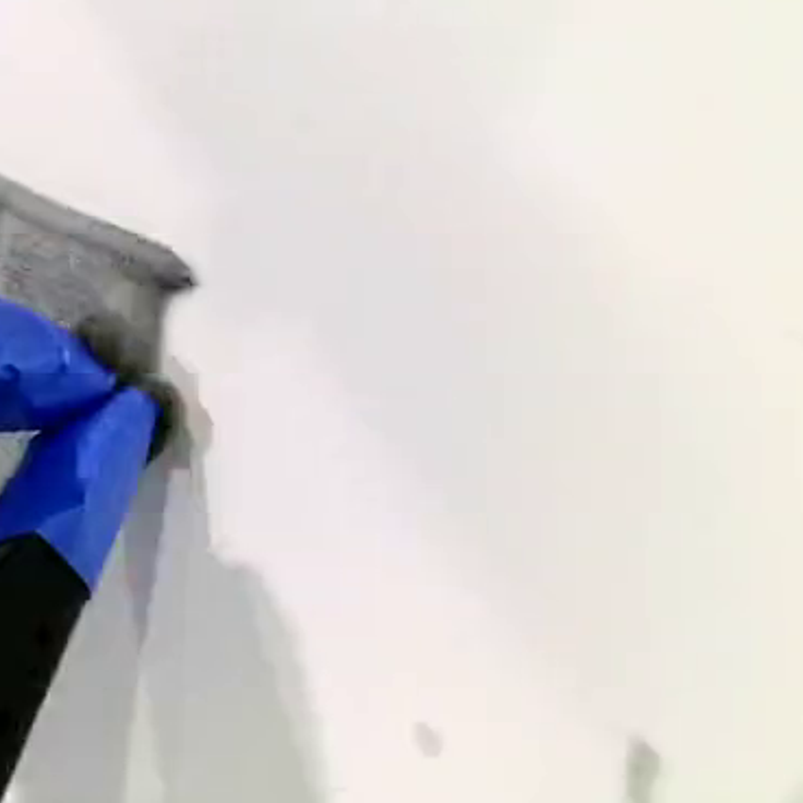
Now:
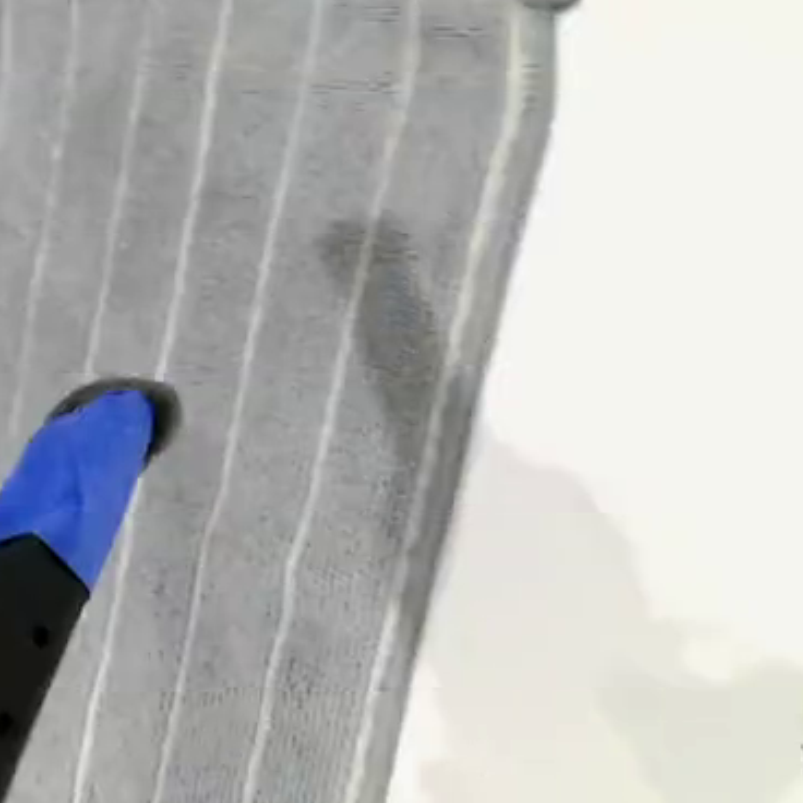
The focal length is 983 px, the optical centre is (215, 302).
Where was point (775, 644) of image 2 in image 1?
out of view
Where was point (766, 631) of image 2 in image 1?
out of view
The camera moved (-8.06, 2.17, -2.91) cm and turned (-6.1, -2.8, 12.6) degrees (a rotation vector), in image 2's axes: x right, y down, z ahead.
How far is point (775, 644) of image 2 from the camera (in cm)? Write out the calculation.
In image 1: out of view, so can't triangulate
Depth by eye ≈ 16.6 cm
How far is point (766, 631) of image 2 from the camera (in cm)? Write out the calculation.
In image 1: out of view, so can't triangulate
Depth by eye ≈ 16.7 cm
